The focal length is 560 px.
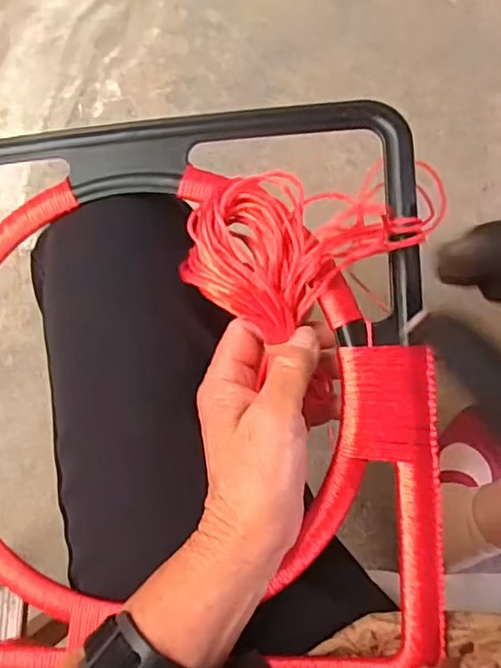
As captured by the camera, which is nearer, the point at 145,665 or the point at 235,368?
the point at 145,665

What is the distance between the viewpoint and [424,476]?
30.9cm

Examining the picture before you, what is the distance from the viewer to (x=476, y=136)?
896 mm

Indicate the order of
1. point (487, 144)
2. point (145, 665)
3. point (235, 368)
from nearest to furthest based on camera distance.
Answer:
1. point (145, 665)
2. point (235, 368)
3. point (487, 144)

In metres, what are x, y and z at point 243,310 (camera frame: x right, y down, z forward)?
(-0.004, -0.012, 0.312)

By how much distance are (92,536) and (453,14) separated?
3.078 feet

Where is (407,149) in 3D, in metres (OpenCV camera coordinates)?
(0.087, -0.103, 0.339)

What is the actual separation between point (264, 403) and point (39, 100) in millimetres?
878

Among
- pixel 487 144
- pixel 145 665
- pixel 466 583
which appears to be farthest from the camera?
pixel 487 144

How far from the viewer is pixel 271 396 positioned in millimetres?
280

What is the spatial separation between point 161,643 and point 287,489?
9.4 centimetres

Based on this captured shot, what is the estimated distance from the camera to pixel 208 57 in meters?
0.973

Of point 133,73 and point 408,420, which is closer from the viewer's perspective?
point 408,420

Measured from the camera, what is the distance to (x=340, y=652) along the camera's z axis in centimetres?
30.7

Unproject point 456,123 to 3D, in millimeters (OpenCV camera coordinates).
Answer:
(303, -308, 898)

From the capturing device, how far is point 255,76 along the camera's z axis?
957 millimetres

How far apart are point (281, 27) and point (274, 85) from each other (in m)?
0.106

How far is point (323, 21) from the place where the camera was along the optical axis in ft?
3.155

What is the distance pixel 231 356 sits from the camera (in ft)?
1.029

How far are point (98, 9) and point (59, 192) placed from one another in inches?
32.14

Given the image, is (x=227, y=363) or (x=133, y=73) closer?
(x=227, y=363)

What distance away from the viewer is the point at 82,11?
3.288ft

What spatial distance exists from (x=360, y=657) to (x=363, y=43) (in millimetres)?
906
